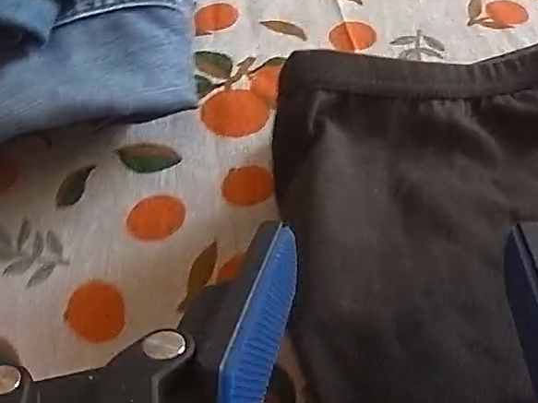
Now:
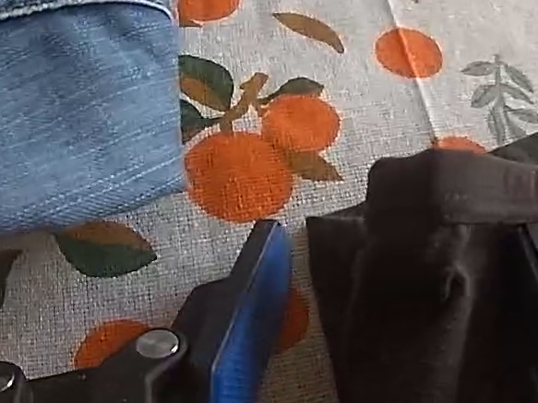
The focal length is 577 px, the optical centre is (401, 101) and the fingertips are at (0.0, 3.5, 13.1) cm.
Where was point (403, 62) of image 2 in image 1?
[347, 41]
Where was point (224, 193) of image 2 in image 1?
[225, 122]
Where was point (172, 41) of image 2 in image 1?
[186, 26]
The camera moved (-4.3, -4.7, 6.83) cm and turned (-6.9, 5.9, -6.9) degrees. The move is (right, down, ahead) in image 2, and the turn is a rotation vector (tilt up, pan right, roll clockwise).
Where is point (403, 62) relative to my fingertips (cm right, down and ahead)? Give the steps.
In image 1: (347, 41)
Lens distortion: small
Corrected for the turn = (347, 41) rotated by (6.9, -5.9, 6.9) degrees = (297, -42)
Disparity in x = 297 - 403 = -106 px
Pixels from centre = 297 - 401 = -104 px
Depth = (focal length * move right - pixels from centre * move ahead) / disparity = (577 * (-4.3) - (-104) * 6.83) / (-106) = (-2481.1 - (-710.32)) / (-106) = -1770.78 / (-106) = 16.7 cm
Right of the camera = (x - centre x) * depth / focal length = (403 - 401) * 16.7 / 577 = 0.1 cm
Down from the camera = (y - centre y) * depth / focal length = (62 - 101) * 16.7 / 577 = -1.1 cm
From the fingertips = (right, down, depth) - fingertips = (0.1, -1.1, 16.7) - (0.0, 3.5, 13.1) = (0.1, -4.6, 3.6) cm
Is that point where the fingertips would close? no
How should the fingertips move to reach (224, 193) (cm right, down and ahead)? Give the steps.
In image 1: (225, 122)
Lens distortion: small
Corrected for the turn = (225, 122) rotated by (6.9, -5.9, 6.9) degrees = (160, 26)
Disparity in y = 26 - 193 = -167 px
Pixels from centre = 26 - 101 = -75 px
Depth = (focal length * move down - pixels from centre * move ahead) / disparity = (577 * (-4.7) - (-75) * 6.83) / (-167) = (-2711.9 - (-512.25)) / (-167) = -2199.65 / (-167) = 13.2 cm
Right of the camera: about -4.2 cm
Down from the camera: about 2.2 cm
From the fingertips = (right, down, depth) - fingertips = (-4.2, 2.2, 13.2) - (0.0, 3.5, 13.1) = (-4.2, -1.3, 0.1) cm
Is that point where the fingertips would close? maybe
